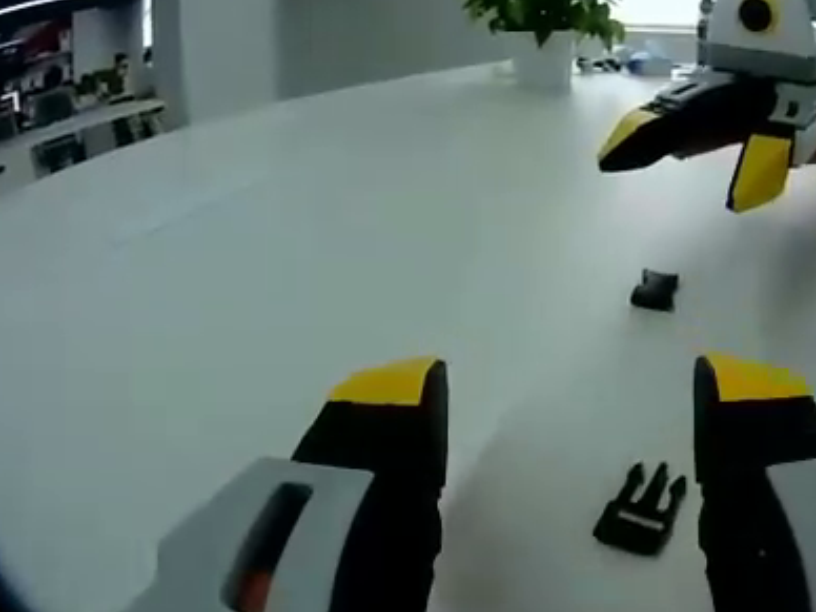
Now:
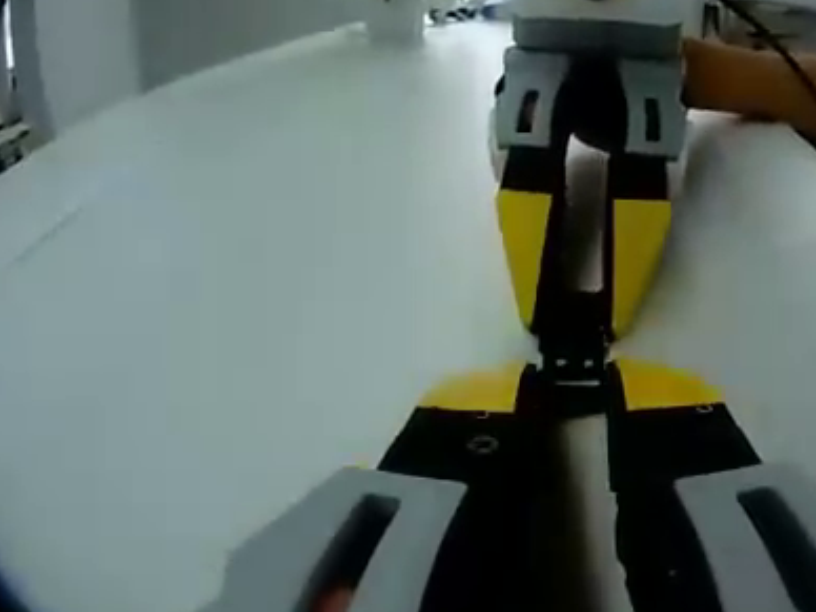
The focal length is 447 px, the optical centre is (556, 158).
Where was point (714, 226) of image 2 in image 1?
[809, 296]
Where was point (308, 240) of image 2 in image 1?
[450, 261]
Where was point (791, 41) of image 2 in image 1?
out of view
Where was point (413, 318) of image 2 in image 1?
[536, 338]
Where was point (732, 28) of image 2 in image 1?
out of view
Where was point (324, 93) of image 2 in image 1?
[472, 130]
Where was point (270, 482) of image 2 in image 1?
hidden
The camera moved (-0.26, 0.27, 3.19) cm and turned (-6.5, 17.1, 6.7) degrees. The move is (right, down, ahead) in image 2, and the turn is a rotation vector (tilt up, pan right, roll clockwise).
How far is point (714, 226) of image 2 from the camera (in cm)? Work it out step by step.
Same point in image 1: (809, 296)
Lens distortion: too large to triangulate
Depth ≈ 21.1 cm
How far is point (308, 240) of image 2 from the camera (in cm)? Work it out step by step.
Same point in image 1: (450, 261)
Lens distortion: too large to triangulate
Depth ≈ 20.1 cm
